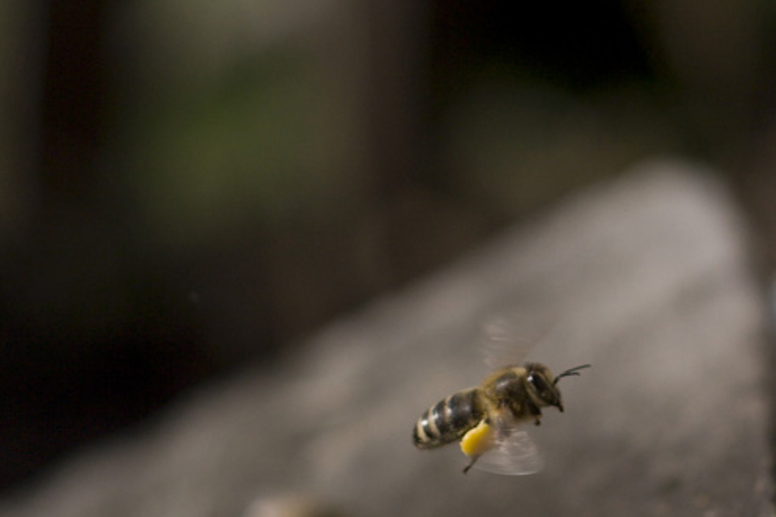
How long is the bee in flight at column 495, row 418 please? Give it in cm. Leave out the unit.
1.5
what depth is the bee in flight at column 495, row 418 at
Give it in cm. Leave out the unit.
13.0
